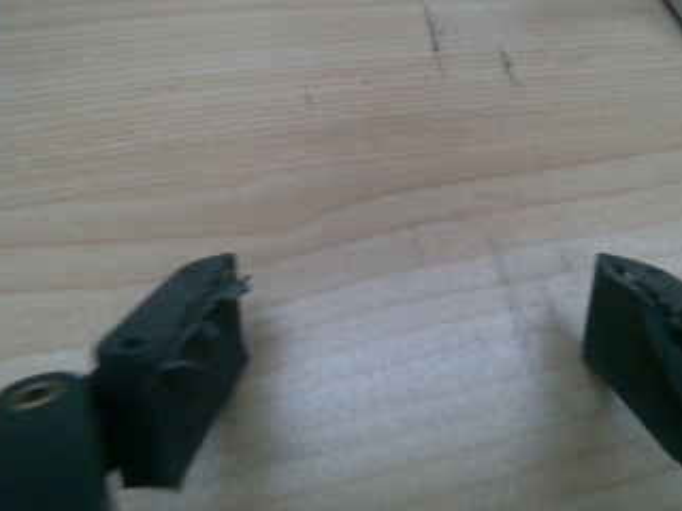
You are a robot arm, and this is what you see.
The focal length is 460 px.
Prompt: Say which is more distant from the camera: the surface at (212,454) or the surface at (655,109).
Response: The surface at (655,109), it's more distant.

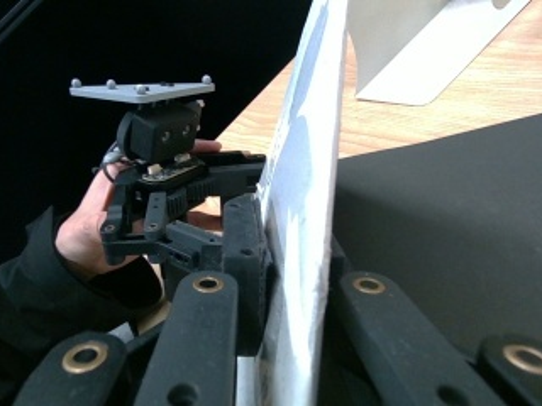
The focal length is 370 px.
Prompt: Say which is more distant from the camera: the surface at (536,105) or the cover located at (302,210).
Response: The surface at (536,105), it's more distant.

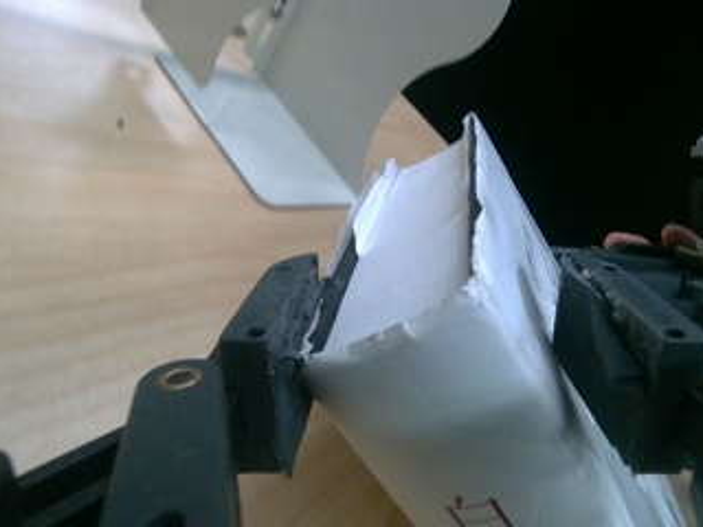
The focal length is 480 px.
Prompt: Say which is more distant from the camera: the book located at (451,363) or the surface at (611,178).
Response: The surface at (611,178), it's more distant.

